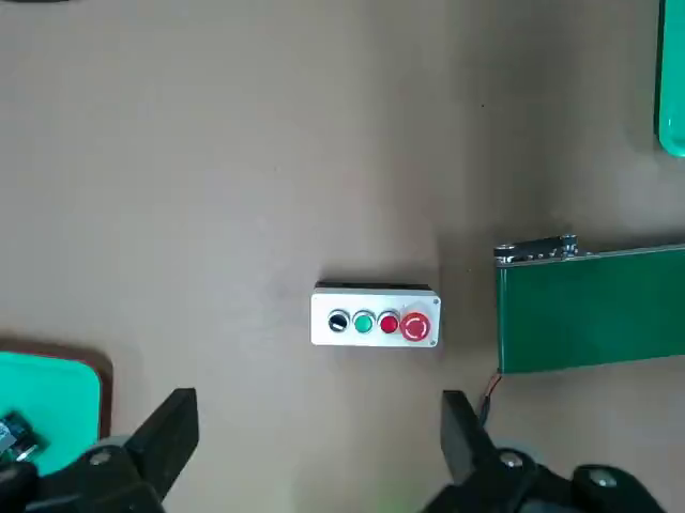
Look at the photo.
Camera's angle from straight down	10°
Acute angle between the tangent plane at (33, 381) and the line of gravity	89°
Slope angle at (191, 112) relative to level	0°
